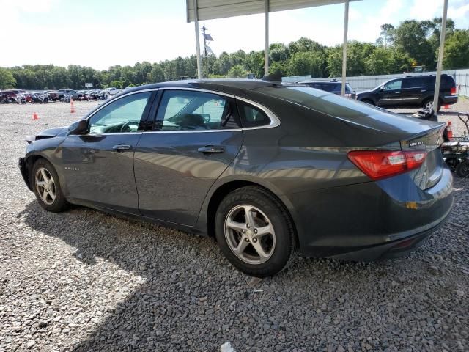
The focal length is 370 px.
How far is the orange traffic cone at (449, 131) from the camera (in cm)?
581.6
